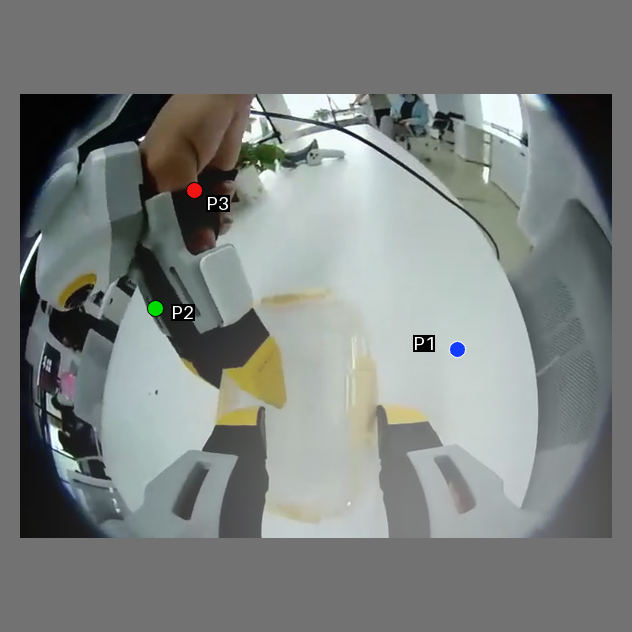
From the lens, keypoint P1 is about 16.7 cm away.
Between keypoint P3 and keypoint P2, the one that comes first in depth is keypoint P3.
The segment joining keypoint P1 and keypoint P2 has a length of 26.7 cm.
